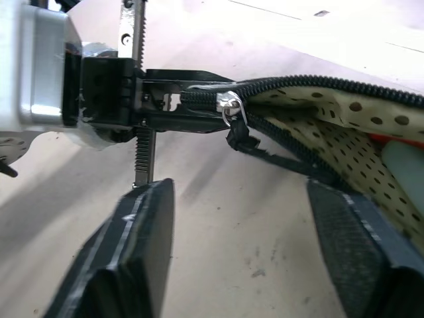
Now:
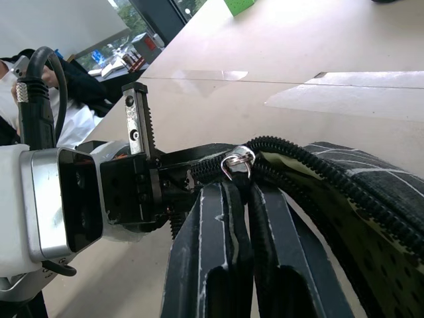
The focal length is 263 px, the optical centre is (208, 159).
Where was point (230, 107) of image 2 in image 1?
[215, 30]
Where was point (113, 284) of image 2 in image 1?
[53, 195]
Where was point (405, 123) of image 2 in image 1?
[393, 85]
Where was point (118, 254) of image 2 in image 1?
[63, 166]
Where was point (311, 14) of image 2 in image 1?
out of view
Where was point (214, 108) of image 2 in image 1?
[197, 28]
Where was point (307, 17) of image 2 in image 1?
out of view
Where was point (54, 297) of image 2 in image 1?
out of view
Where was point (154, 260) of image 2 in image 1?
[101, 177]
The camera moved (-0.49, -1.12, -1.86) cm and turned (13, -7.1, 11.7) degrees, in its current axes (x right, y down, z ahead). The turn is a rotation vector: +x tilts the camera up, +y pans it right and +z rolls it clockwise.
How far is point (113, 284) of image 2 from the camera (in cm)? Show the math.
Same point in image 1: (53, 195)
Lens distortion: small
With the camera's turn undone = (53, 195) rotated by (-13, 7.1, -11.7) degrees = (101, 283)
Shift in x = 101 - 113 = -12 px
Pixels from centre = 101 - 208 = -107 px
Depth = (focal length · move right - pixels from centre · move ahead) / shift = (263 · (-0.49) - (-107) · (-1.86)) / (-12) = (-128.87 - 199.02) / (-12) = -327.89 / (-12) = 27.3 cm
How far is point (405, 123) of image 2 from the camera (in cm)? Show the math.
Same point in image 1: (393, 85)
Lens distortion: small
With the camera's turn undone = (393, 85) rotated by (-13, 7.1, -11.7) degrees = (420, 102)
Shift in y = 102 - 123 = -21 px
Pixels from centre = 102 - 159 = -57 px
Depth = (focal length · move down - pixels from centre · move ahead) / shift = (263 · (-1.12) - (-57) · (-1.86)) / (-21) = (-294.56 - 106.02) / (-21) = -400.58 / (-21) = 19.1 cm
